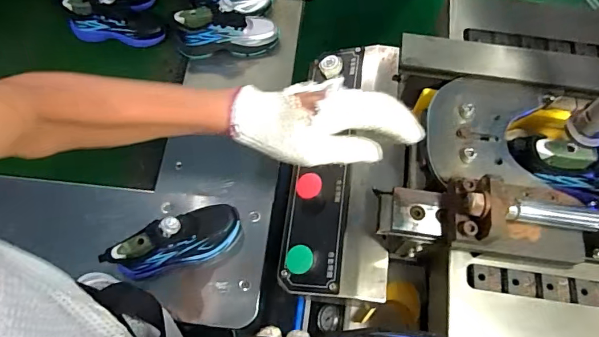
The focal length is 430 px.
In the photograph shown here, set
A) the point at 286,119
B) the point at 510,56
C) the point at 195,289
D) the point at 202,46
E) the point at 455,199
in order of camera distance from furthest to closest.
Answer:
the point at 202,46
the point at 195,289
the point at 510,56
the point at 455,199
the point at 286,119

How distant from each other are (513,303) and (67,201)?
30.70 inches

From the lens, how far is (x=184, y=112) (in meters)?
0.420

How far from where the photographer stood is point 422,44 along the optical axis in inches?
23.58

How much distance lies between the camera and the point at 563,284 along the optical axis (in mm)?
516

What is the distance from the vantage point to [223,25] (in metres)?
0.912

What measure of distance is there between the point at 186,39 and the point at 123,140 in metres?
0.547

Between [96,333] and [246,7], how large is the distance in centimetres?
76.3

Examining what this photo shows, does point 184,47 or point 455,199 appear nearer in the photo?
point 455,199

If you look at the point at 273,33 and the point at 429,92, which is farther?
the point at 273,33

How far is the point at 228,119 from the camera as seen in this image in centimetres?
41.5

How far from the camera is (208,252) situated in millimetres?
798

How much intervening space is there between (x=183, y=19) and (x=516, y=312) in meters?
0.795

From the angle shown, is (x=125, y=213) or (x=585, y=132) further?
(x=125, y=213)

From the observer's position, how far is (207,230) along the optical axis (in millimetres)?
766

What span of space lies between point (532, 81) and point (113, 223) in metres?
0.746

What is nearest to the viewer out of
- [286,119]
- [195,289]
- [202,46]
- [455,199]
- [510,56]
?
[286,119]

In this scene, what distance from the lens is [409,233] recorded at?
0.501 metres

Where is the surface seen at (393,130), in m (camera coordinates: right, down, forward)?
(0.088, -0.036, 0.402)

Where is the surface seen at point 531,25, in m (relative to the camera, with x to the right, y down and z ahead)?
(0.362, -0.223, 0.667)

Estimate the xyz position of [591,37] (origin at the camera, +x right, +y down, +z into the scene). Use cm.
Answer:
(44.9, -20.1, 65.5)

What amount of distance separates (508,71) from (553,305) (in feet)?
1.010

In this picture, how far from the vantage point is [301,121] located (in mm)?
392
